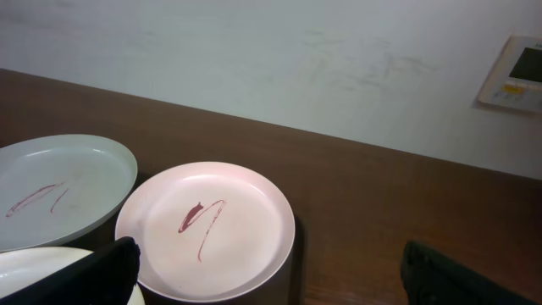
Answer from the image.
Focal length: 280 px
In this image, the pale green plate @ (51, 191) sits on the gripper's left.
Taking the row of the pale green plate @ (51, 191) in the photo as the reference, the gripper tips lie below it.
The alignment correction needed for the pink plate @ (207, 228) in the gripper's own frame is 7.0 centimeters to the left and 13.7 centimeters down.
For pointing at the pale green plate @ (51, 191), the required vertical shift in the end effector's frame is down.
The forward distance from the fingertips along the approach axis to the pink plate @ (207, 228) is 17.4 centimeters.
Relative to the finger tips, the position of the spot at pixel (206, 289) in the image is lower.
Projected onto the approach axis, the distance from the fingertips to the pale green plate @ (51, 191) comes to 20.2 centimeters.
